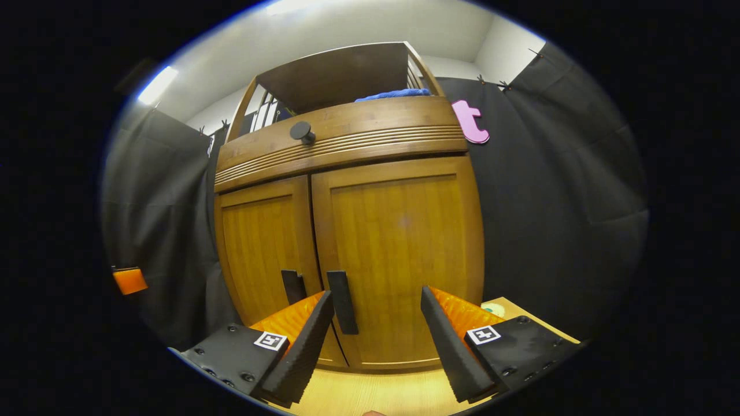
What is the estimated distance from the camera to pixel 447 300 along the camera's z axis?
0.380 ft

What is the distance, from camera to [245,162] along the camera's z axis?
1.071ft

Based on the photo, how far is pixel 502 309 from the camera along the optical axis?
1.573 feet

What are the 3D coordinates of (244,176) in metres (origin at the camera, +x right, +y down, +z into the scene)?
(-0.272, -0.087, 0.320)

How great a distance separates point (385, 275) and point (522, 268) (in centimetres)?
84.5

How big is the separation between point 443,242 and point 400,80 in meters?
0.807

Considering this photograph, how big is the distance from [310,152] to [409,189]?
19.2 centimetres

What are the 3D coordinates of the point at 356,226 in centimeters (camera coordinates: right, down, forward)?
(-2.4, 2.6, 29.5)

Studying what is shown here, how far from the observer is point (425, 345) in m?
0.268

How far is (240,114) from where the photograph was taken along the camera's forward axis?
1.340 feet

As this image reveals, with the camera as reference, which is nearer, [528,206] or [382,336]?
[382,336]

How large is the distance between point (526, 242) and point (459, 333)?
3.054ft

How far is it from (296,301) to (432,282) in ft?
0.788

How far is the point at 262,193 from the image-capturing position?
31.9cm

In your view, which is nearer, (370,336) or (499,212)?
(370,336)

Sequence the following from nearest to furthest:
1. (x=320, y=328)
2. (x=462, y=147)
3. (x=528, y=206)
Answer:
(x=320, y=328), (x=462, y=147), (x=528, y=206)

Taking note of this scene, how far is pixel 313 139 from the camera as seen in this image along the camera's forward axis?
0.307m

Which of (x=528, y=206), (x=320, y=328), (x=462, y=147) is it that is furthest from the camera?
(x=528, y=206)

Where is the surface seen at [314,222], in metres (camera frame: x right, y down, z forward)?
(-0.097, 0.020, 0.305)

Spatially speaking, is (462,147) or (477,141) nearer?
(462,147)

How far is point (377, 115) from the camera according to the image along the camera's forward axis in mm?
306

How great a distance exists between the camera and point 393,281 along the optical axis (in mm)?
284

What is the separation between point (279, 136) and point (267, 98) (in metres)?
0.547
